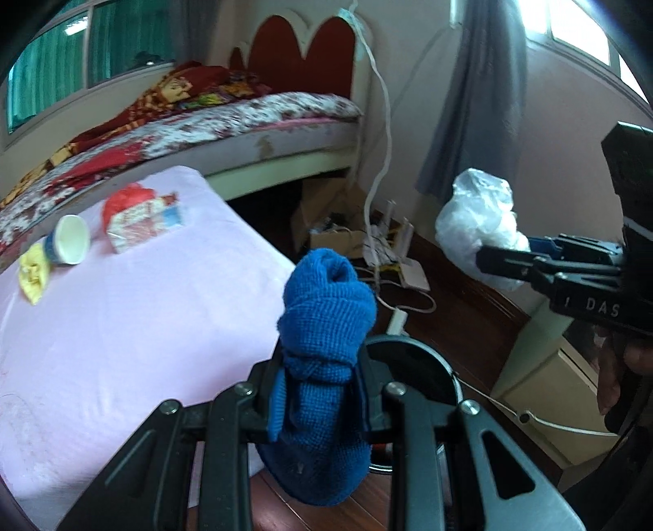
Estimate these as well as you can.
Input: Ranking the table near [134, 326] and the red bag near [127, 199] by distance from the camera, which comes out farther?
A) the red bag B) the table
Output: A)
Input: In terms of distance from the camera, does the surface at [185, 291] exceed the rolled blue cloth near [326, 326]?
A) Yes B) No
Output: A)
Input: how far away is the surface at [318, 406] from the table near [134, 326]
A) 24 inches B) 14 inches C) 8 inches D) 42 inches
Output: C)
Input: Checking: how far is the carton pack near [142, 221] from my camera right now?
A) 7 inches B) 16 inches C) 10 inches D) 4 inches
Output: C)
